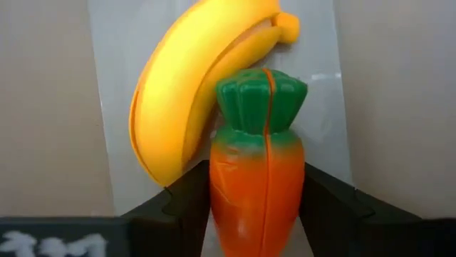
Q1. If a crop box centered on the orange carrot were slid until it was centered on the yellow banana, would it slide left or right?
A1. left

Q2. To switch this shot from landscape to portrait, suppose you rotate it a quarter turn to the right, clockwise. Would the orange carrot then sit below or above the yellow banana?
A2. below

